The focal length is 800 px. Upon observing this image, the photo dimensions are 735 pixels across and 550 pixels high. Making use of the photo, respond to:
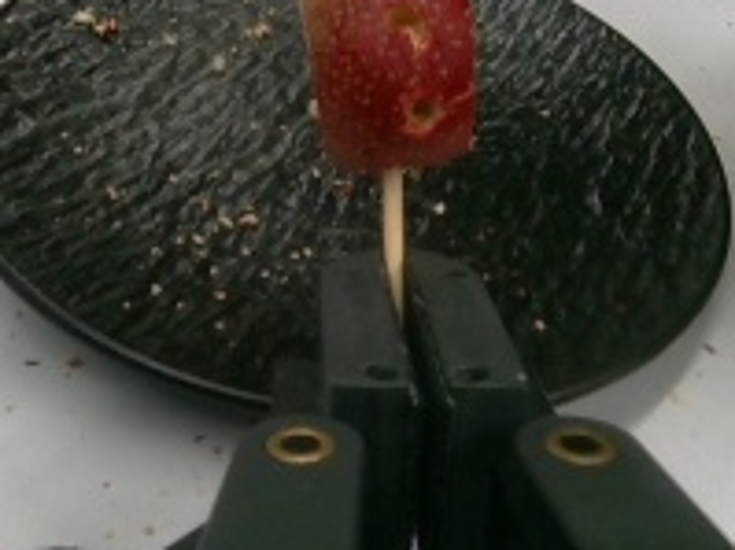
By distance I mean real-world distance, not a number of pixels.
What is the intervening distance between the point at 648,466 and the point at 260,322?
112 mm

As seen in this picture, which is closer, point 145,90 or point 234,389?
point 234,389

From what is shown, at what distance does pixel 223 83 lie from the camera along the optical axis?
23.8 centimetres

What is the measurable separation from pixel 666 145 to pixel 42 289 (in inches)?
6.84

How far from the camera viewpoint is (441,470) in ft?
0.261

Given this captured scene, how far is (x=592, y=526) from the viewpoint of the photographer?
0.206 ft

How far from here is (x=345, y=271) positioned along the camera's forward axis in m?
0.105

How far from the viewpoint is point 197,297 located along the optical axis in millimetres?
173

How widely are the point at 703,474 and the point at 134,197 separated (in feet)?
0.483

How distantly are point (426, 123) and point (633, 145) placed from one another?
16.1 cm

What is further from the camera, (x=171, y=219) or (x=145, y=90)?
(x=145, y=90)

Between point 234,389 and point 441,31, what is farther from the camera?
point 234,389

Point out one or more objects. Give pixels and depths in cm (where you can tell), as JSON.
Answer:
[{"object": "plate", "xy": [138, 142], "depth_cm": 21.2}, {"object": "thin wooden skewer", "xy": [397, 212]}]

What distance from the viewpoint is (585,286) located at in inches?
7.68

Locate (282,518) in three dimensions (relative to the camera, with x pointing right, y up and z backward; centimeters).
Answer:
(-0.7, -1.9, -6.3)

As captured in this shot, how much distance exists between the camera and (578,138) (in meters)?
0.242

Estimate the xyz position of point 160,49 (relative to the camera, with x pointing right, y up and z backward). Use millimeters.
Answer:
(-63, 69, -240)

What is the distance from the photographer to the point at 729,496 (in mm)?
180
